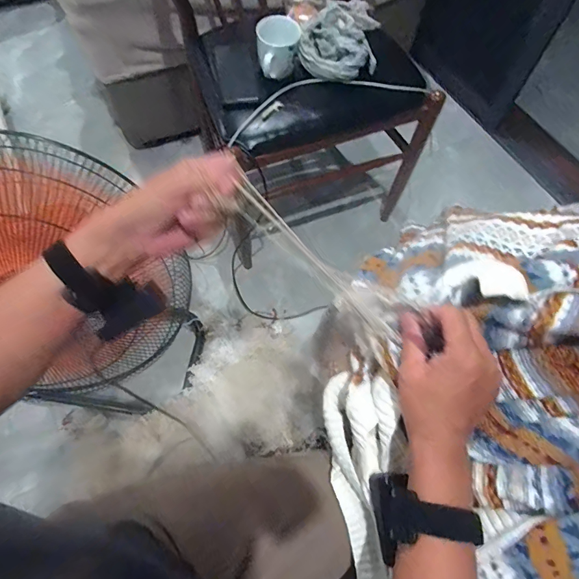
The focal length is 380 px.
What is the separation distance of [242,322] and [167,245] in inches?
25.52

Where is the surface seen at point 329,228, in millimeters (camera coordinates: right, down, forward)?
(120, -182, 1144)

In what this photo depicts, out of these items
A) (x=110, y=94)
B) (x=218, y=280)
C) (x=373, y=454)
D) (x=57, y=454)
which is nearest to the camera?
(x=373, y=454)

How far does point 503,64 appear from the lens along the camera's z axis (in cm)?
116.7

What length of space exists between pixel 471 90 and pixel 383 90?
27.68 inches

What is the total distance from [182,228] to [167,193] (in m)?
0.032

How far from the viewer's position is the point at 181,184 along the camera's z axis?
316 millimetres

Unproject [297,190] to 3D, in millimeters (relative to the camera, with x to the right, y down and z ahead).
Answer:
(25, -298, 1158)

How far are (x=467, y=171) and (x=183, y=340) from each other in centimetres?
107.5

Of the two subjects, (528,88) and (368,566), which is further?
(528,88)

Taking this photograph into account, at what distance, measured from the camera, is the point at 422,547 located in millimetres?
274

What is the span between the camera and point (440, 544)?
10.59 inches

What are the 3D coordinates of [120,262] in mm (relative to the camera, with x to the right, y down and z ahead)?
(-147, -23, 330)

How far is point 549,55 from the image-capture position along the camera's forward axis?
1.061 metres

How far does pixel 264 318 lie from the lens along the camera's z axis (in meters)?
0.987

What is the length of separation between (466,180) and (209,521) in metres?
1.295

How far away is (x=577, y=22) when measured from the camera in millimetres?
997

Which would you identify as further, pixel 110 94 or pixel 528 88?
pixel 110 94

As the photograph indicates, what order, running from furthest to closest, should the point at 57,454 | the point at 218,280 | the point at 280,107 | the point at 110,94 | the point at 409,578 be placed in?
the point at 110,94, the point at 218,280, the point at 57,454, the point at 280,107, the point at 409,578

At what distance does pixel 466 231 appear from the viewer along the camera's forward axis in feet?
1.253

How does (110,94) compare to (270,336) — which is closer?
(270,336)

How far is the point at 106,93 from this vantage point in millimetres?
1278

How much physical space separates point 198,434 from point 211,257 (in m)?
0.477
